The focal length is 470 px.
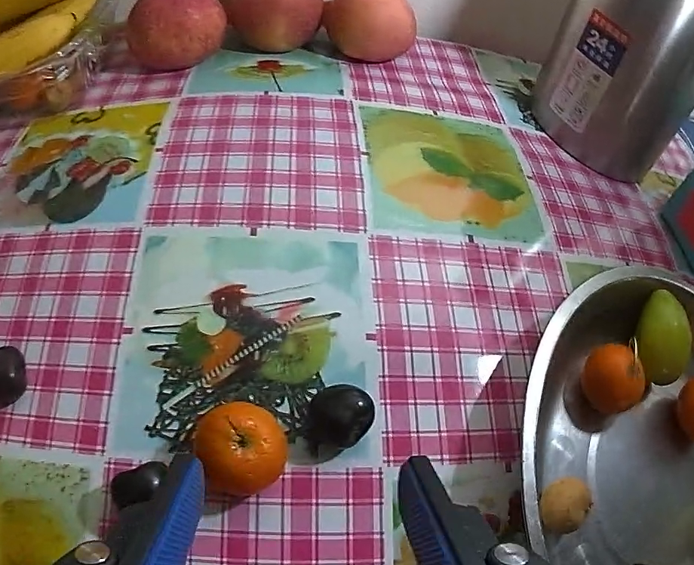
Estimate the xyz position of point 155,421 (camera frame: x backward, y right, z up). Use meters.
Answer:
(-0.186, -0.085, -0.060)

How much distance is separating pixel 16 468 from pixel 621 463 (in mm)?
307

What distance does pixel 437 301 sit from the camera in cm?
24.0

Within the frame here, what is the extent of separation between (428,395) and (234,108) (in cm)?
22.6

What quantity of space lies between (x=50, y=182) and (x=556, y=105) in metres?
0.373

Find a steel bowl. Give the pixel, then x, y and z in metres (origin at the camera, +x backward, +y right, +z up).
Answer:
[538, 384], at (-0.186, 0.084, -0.042)

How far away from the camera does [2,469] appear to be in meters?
0.158

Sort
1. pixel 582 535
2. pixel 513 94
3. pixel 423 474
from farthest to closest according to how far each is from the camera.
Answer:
pixel 513 94 > pixel 582 535 > pixel 423 474

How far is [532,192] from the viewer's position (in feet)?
0.976

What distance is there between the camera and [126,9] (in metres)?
0.344

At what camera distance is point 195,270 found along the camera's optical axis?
22.8cm

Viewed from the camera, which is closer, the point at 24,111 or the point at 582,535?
the point at 582,535

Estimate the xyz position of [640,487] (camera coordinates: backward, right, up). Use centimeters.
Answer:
(-20.0, 16.7, -10.5)

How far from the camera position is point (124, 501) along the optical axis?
0.486ft

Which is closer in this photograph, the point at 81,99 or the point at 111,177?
the point at 111,177

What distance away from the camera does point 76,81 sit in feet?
0.929

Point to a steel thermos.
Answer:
[658, 37]

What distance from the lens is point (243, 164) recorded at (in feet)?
0.884

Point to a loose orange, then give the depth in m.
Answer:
[241,449], 0.159 m

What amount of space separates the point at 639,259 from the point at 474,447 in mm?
199
